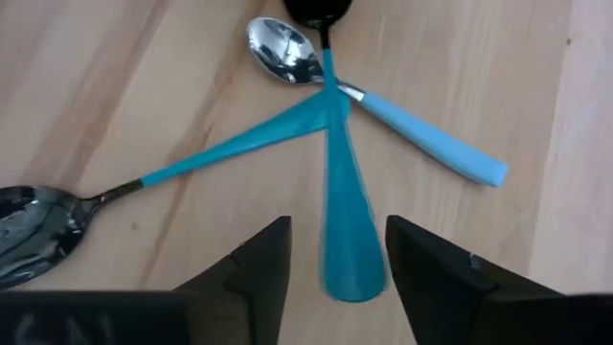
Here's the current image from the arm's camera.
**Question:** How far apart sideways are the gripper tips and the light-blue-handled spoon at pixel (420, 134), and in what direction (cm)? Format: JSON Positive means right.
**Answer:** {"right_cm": 5.1}

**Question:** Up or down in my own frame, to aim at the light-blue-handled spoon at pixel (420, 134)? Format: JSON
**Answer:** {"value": "up"}

